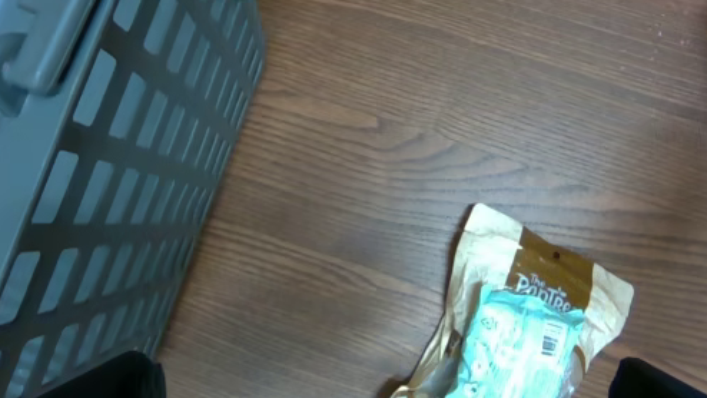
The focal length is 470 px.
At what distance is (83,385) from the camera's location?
0.08 meters

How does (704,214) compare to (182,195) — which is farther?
(704,214)

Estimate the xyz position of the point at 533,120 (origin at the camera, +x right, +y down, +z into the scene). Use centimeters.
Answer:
(15.4, -6.7, 39.3)

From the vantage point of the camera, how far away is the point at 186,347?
1.277 ft

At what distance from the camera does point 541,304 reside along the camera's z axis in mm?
337

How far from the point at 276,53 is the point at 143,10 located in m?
0.23

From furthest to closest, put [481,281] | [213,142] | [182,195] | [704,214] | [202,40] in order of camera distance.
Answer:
1. [704,214]
2. [481,281]
3. [213,142]
4. [182,195]
5. [202,40]

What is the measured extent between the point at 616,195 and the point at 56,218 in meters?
0.39

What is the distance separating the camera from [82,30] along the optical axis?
0.14 m

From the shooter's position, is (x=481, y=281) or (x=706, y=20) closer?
(x=481, y=281)

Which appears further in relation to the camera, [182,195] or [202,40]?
[182,195]

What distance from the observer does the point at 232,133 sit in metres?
0.37

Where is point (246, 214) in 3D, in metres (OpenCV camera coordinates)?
(-0.089, 0.013, 0.397)

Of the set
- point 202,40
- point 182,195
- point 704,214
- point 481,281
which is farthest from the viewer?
point 704,214

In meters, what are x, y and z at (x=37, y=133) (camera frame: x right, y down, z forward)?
(-0.094, -0.019, 0.143)

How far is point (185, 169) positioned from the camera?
292 mm

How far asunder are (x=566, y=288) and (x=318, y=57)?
0.913 ft

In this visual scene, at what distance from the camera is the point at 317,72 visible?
40.5 centimetres

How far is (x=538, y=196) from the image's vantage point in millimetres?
387

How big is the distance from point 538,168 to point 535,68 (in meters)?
0.09

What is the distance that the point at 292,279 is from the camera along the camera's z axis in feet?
1.28

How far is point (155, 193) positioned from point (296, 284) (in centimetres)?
16.2

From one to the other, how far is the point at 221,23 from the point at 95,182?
0.12 metres
